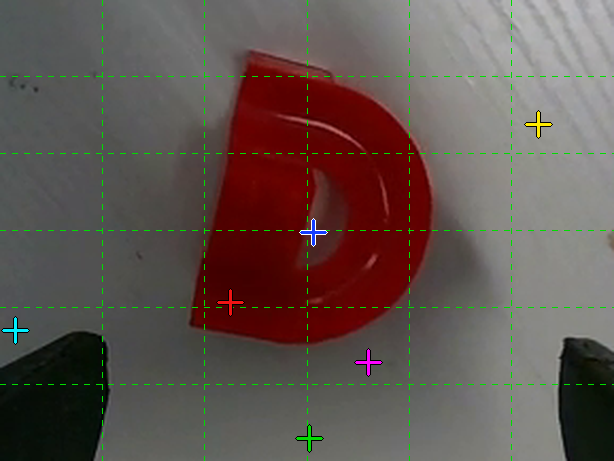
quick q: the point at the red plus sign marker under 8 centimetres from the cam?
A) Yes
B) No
B
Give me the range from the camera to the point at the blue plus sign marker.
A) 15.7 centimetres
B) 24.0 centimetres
A
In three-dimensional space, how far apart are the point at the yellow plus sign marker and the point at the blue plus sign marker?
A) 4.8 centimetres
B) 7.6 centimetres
A
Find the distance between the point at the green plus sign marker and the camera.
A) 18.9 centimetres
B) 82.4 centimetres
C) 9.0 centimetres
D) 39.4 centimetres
A
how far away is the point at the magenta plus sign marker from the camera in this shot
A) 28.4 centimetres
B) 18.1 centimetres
B
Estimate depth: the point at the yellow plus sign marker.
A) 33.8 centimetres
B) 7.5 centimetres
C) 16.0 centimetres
C
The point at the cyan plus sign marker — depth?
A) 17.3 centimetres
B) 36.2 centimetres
A
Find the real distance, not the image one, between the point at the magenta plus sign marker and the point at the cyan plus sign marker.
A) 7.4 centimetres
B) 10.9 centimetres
A
